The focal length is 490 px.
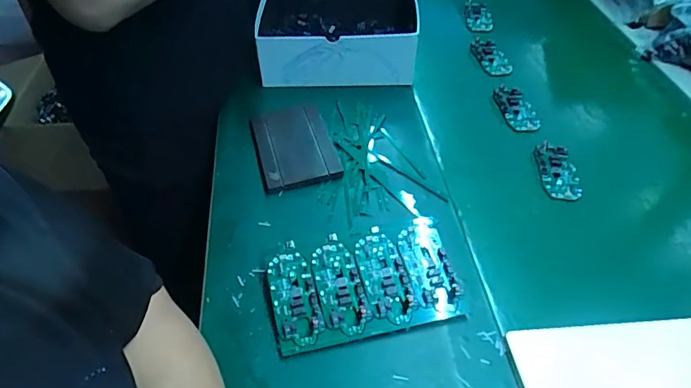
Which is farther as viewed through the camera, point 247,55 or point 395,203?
point 247,55

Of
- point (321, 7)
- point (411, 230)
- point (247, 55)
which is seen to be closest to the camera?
point (411, 230)

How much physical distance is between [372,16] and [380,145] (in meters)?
0.256

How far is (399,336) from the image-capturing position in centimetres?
48.6

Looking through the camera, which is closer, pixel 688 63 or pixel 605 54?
pixel 688 63

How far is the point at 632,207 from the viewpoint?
3.141ft

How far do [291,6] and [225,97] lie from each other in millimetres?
202

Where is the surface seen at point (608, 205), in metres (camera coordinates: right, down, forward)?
(0.491, 0.021, 0.972)

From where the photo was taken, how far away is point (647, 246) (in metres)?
0.936

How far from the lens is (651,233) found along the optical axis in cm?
93.8

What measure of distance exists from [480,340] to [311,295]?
0.166m

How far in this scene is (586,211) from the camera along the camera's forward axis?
989mm

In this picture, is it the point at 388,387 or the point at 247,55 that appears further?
the point at 247,55

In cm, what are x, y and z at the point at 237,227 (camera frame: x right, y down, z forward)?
(-12.6, 3.9, 56.1)

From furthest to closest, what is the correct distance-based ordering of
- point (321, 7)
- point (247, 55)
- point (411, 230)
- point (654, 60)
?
point (654, 60), point (321, 7), point (247, 55), point (411, 230)

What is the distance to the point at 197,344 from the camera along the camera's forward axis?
42.4 cm

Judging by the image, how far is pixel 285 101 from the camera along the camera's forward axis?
27.37 inches

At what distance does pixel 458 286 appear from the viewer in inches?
19.82

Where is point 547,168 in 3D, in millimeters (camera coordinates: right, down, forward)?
(262, -34, 665)

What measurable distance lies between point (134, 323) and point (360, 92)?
1.530 feet

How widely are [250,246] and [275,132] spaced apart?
17.4cm

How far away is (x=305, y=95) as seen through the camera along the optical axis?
0.706 m

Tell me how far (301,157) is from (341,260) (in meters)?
0.161
